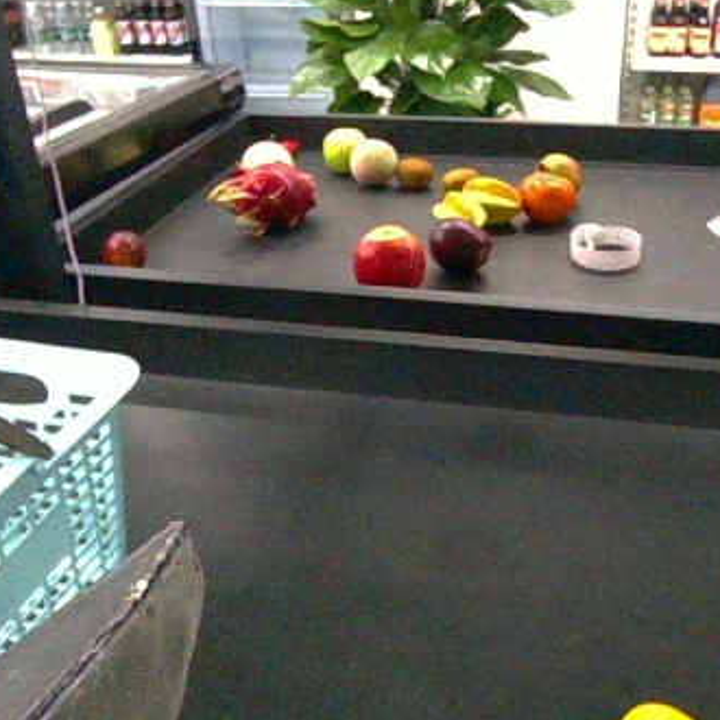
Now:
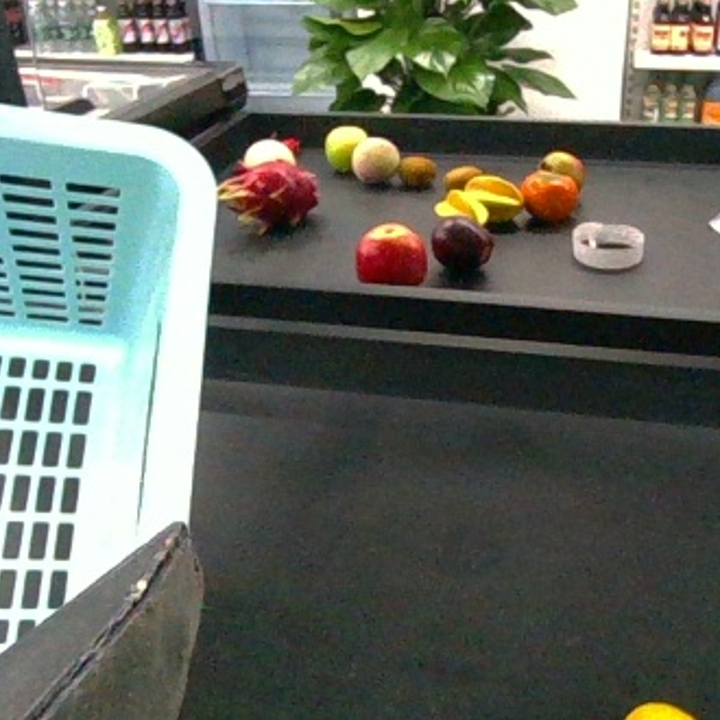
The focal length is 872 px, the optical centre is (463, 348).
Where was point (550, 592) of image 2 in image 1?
[548, 593]
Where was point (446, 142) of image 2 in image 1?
[443, 144]
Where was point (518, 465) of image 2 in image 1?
[515, 466]
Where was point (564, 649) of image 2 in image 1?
[561, 649]
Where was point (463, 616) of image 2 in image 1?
[461, 617]
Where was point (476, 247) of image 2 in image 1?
[474, 249]
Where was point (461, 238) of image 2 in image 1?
[459, 240]
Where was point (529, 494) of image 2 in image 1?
[526, 495]
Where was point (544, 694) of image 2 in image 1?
[542, 695]
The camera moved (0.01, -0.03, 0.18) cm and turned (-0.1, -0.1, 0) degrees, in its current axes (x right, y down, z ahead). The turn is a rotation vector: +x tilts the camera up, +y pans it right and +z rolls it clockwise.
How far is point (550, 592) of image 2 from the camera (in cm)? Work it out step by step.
In image 1: (548, 593)
Lens distortion: small
Without the rotation = (548, 593) rotated by (0.1, 0.1, 0) degrees = (549, 591)
Shift in x = 549 - 550 = -1 px, too small to triangulate
Depth: about 67.5 cm
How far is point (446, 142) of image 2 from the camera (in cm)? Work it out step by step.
In image 1: (443, 144)
Lens distortion: small
Without the rotation = (443, 144) rotated by (0.1, 0.1, 0) degrees = (445, 142)
Shift in x = 445 - 446 = -1 px, too small to triangulate
Depth: about 154.9 cm
